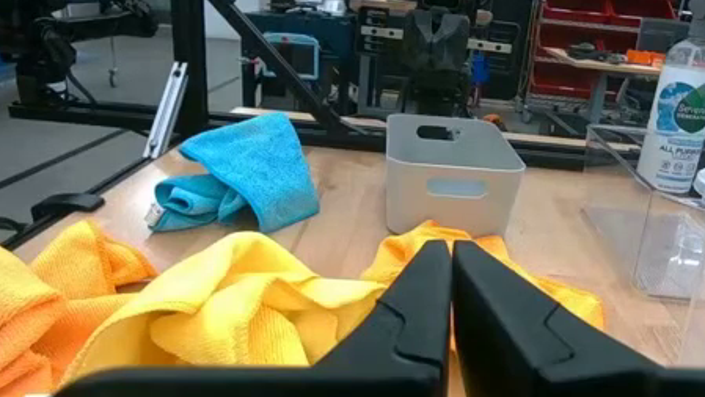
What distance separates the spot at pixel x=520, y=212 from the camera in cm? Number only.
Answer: 57.5
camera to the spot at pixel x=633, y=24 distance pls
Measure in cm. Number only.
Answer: 343.8
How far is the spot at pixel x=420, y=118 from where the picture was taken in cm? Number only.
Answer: 64.9
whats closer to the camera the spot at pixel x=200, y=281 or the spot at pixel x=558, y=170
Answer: spot at pixel x=200, y=281
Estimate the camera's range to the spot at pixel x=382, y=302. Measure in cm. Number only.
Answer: 7.5
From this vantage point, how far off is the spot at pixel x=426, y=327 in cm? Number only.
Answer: 6.7
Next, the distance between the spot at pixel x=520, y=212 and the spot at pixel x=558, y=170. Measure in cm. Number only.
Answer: 18.6
